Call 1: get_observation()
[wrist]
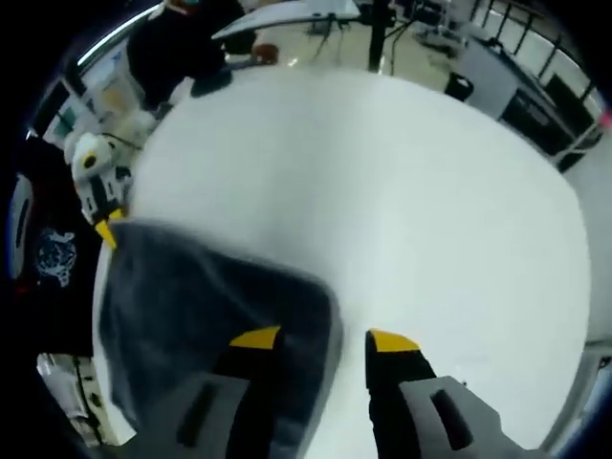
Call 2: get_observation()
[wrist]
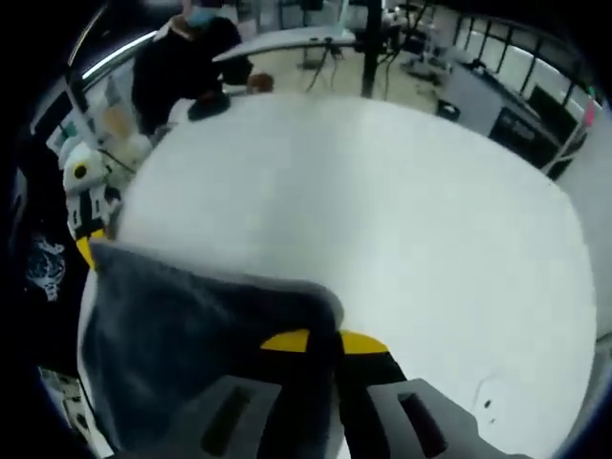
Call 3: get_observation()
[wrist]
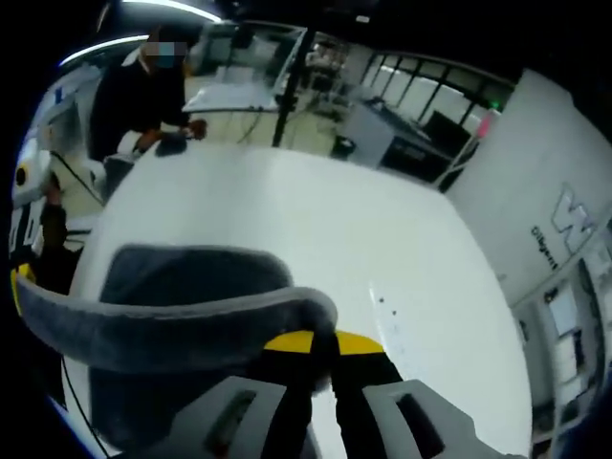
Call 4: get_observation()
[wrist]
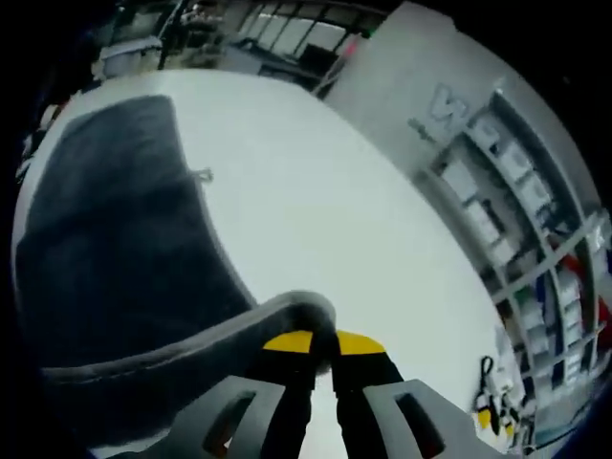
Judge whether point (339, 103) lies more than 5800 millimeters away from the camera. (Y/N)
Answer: N.
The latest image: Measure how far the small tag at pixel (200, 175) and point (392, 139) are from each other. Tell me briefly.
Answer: Roughly 2516 millimeters.
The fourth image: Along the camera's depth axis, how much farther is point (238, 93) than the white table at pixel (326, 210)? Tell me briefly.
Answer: Around 146 millimeters, I think.
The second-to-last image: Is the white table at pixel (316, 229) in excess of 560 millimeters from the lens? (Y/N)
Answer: N.
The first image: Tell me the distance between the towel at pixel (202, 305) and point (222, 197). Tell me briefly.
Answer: Straight line: 120 millimeters.
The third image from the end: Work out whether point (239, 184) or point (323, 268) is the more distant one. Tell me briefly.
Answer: I'd go with point (239, 184).
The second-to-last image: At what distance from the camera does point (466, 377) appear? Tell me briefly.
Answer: Roughly 268 millimeters.
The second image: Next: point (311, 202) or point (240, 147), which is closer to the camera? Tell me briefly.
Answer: Point (311, 202) is closest.
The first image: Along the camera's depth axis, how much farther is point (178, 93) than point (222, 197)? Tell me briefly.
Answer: Point (178, 93) is 205 millimeters farther back.
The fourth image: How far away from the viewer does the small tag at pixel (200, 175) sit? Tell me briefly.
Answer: Roughly 252 millimeters.
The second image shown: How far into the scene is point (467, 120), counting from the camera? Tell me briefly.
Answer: Estimated at 1342 millimeters.
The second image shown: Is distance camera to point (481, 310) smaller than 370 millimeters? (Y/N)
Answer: Y.
